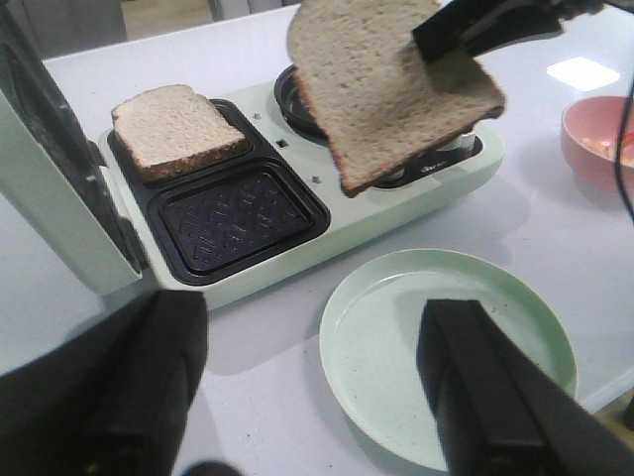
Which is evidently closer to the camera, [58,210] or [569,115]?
[58,210]

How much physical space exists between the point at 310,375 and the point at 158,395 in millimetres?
307

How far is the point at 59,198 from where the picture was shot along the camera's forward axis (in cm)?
25.7

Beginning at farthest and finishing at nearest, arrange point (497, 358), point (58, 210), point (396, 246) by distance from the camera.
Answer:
point (396, 246), point (58, 210), point (497, 358)

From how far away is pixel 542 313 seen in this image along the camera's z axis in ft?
1.262

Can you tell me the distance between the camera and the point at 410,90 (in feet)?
0.950

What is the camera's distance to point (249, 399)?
0.358 metres

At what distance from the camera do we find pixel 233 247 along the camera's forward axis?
393 mm

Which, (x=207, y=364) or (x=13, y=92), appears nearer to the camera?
(x=13, y=92)

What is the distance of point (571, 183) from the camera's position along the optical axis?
52.6 centimetres

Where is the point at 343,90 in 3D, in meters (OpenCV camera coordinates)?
(0.016, -0.078, 0.303)

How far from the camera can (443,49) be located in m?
0.283

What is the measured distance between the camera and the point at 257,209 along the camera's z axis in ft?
1.399

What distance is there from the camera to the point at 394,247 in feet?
1.520

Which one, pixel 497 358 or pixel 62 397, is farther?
pixel 497 358

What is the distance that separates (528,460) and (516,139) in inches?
22.47

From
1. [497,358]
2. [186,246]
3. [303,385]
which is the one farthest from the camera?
[186,246]

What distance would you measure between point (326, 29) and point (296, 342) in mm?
236

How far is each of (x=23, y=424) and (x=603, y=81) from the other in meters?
0.785

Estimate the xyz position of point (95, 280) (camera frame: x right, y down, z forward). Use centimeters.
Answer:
(-13.7, 3.9, 30.1)

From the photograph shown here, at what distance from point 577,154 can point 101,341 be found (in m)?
0.505

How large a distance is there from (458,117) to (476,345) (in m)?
0.207

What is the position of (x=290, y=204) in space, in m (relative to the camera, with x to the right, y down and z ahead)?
(-0.024, -0.010, 0.429)
